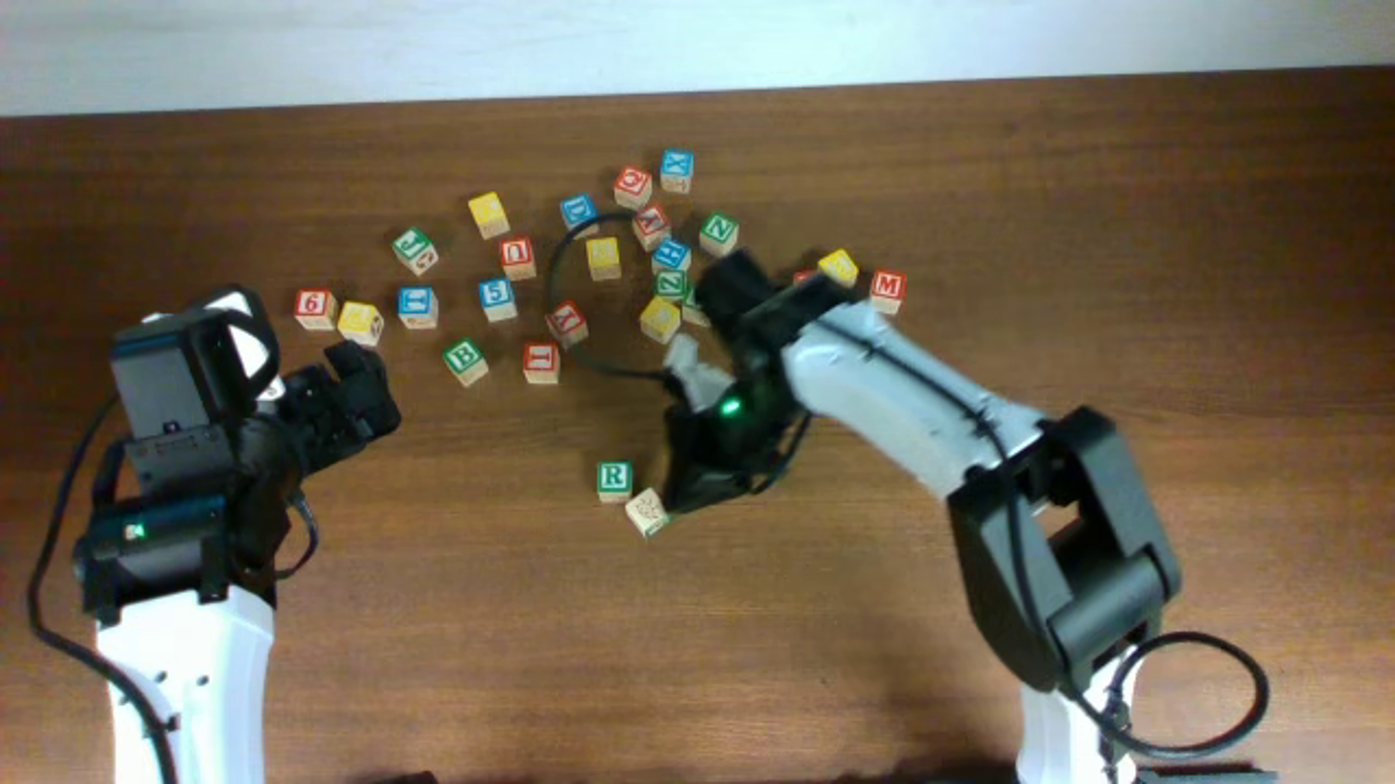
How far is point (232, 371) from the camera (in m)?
0.543
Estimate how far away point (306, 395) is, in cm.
64.1
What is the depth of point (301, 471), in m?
0.615
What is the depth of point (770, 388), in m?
0.692
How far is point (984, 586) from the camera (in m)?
0.521
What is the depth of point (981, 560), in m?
0.505
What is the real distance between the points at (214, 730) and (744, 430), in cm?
42.4
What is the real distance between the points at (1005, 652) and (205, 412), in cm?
44.5
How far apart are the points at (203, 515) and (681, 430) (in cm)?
37.1
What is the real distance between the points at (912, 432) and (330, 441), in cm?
37.2
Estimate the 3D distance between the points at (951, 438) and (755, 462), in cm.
27.5
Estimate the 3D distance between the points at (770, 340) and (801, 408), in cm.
9.2
